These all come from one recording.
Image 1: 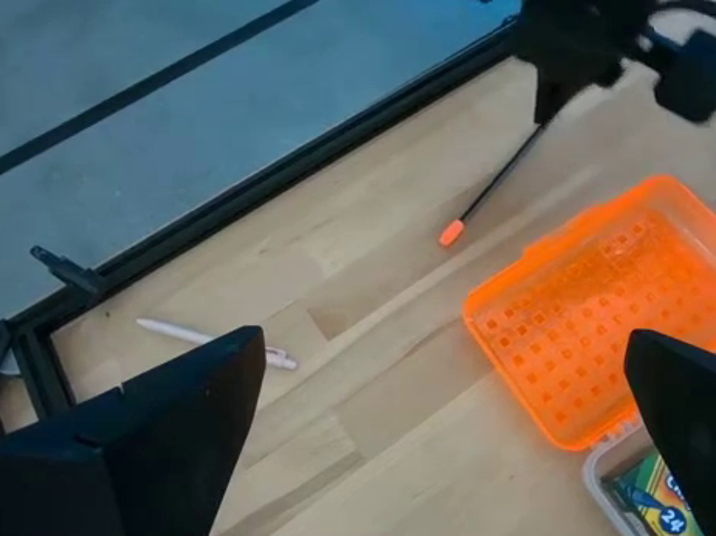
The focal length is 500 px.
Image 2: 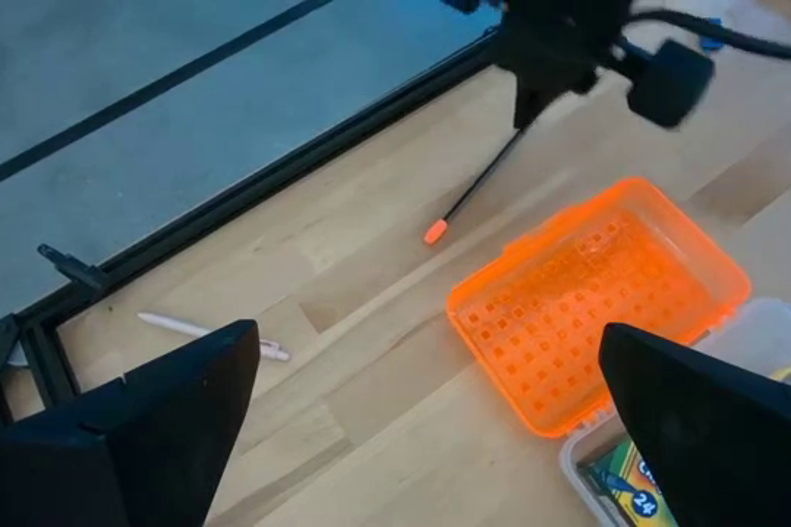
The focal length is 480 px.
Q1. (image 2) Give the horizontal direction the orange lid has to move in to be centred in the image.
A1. Left

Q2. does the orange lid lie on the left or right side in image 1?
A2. Right

